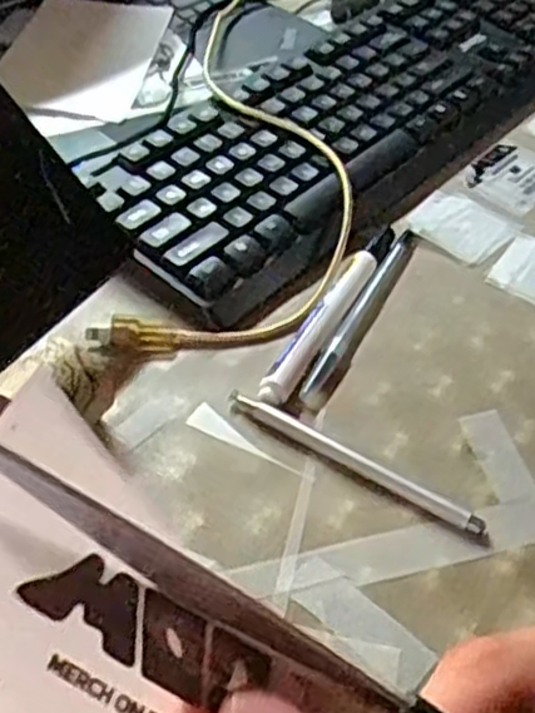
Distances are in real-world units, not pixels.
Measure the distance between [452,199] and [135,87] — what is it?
0.235 m

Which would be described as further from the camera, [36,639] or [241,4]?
[241,4]

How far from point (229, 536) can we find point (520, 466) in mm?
137

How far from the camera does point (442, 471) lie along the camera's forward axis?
1.232ft

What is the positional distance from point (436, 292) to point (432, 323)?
28 millimetres

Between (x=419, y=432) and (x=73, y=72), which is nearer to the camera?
(x=419, y=432)

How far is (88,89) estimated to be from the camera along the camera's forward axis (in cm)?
57.1

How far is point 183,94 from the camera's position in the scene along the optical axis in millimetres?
563

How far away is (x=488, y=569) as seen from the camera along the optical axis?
34.2 cm

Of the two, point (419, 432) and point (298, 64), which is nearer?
point (419, 432)

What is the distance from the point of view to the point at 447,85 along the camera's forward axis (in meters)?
0.556

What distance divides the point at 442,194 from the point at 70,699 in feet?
1.455

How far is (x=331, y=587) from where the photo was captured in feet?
1.108

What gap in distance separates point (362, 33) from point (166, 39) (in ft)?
0.481

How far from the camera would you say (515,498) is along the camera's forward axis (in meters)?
0.365

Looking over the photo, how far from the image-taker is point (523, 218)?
1.650ft

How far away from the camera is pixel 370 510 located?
0.363 m

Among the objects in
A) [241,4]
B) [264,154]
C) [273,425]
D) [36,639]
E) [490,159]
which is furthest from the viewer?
[241,4]

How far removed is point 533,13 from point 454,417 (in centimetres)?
39.5

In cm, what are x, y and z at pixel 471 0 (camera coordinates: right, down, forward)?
(16.2, -28.3, 63.3)

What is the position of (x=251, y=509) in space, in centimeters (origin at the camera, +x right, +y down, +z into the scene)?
(-0.7, 6.6, 36.5)

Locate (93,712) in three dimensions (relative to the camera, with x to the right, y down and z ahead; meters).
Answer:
(-0.024, 0.049, 0.119)

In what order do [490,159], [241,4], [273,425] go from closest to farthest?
[273,425], [490,159], [241,4]
